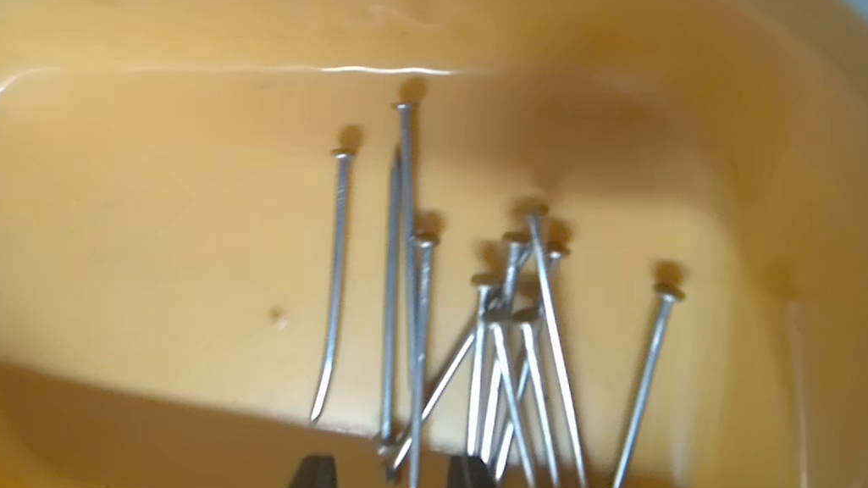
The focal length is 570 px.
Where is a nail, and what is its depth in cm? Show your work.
Pixel: (343, 156)
Endpoints: (320, 413), (345, 149)
Size in the image = sqrt((345 - 320)^2 + (413 - 149)^2) = 265 px
Actual size ≈ 7.0 cm
Distance = focal length * actual size / size in the image = 570 * 7.0 / 265 = 15.1 cm
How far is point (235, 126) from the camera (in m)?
0.155
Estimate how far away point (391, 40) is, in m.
0.137
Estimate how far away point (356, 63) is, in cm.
14.3
